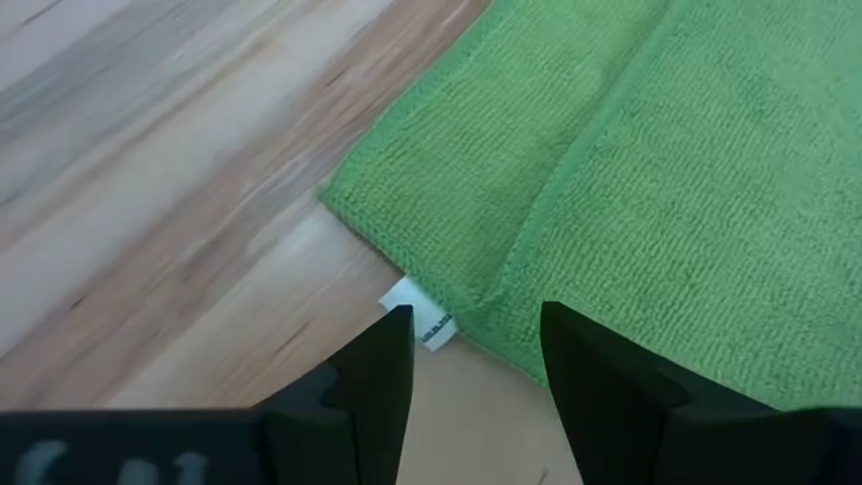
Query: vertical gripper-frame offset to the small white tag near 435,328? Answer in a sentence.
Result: In tool coordinates, the vertical delta from the gripper's pointing axis to the small white tag near 435,328 is 0.7 cm down.
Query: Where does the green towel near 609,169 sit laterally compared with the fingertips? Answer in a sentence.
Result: The left/right displacement of the green towel near 609,169 relative to the tool tip is 4.4 cm to the right.
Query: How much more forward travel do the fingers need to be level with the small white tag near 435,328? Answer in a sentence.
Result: The fingertips would come level with the small white tag near 435,328 after a forward move of 1.0 cm.
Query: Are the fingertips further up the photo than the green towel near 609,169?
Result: No.
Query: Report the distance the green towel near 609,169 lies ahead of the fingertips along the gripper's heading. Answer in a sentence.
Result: Looking down the gripper's axis, the fingertips are behind the green towel near 609,169 by 3.9 cm.
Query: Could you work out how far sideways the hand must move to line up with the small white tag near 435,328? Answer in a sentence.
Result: The left/right displacement of the small white tag near 435,328 relative to the tool tip is 1.0 cm to the left.
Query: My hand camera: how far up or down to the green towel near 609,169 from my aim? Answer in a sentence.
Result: In the gripper frame, the vertical correction needed to align with the green towel near 609,169 is 3.2 cm up.
